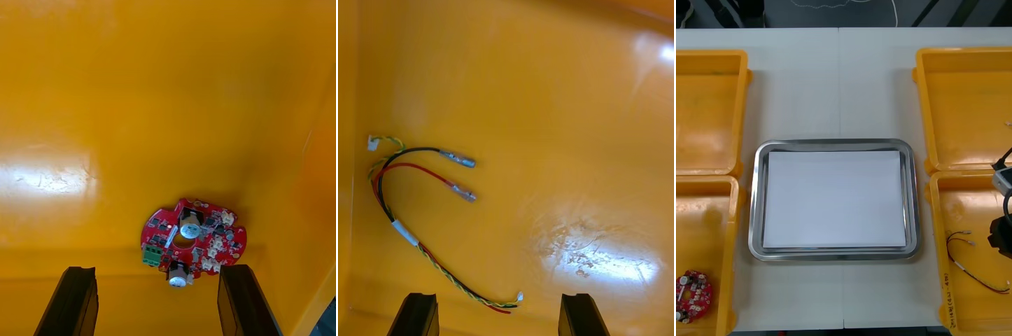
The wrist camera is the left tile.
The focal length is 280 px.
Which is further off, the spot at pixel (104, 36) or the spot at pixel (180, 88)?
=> the spot at pixel (180, 88)
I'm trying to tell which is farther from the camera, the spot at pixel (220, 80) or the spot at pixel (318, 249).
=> the spot at pixel (318, 249)
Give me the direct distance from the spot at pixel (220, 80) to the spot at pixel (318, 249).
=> 5.5 in
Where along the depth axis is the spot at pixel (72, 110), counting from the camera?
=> 6.9 in
